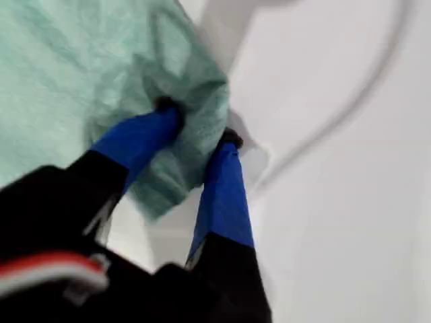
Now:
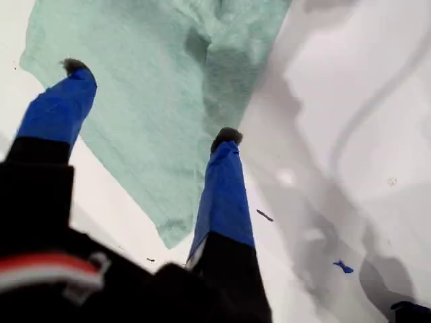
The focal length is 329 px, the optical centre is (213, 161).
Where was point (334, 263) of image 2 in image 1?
out of view
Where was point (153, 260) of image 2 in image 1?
out of view
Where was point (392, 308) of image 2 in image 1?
out of view
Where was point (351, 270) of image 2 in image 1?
out of view
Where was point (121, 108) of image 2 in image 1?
out of view
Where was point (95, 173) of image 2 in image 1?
out of view
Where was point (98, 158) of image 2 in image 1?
out of view
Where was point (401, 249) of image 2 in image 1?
out of view
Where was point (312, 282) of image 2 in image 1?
out of view
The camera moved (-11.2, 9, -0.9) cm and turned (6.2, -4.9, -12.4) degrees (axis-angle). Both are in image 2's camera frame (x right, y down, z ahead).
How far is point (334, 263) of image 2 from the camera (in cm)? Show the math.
Match in image 1: out of view, so can't triangulate
Depth ≈ 26.4 cm
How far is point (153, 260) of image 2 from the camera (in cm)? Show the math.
Match in image 1: out of view, so can't triangulate
Depth ≈ 35.6 cm
